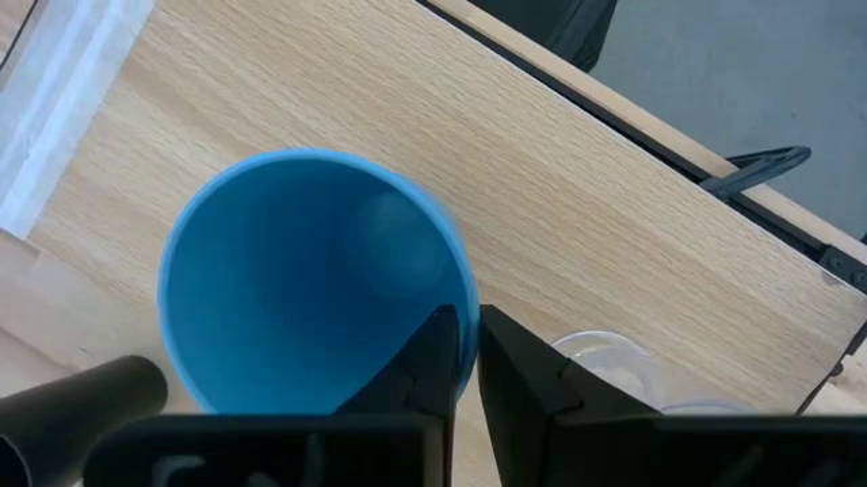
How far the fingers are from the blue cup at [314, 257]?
64 mm in a straight line.
